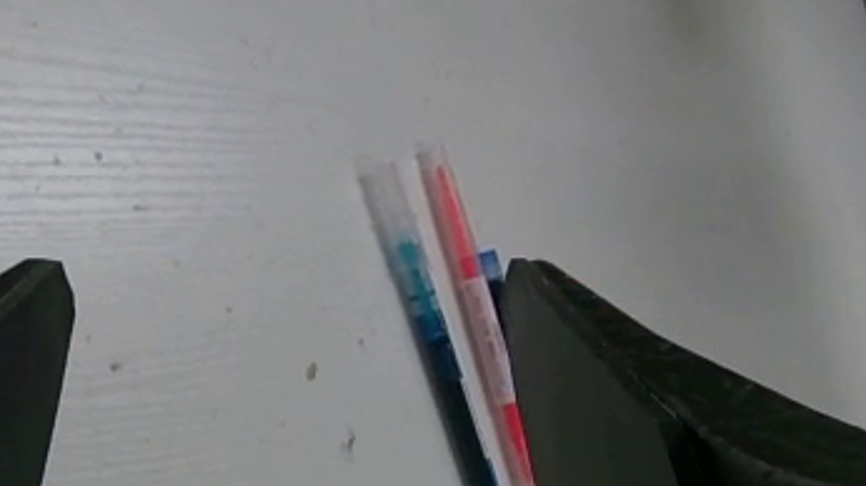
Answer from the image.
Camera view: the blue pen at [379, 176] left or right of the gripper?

Hmm, right.

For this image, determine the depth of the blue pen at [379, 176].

Roughly 361 millimetres.

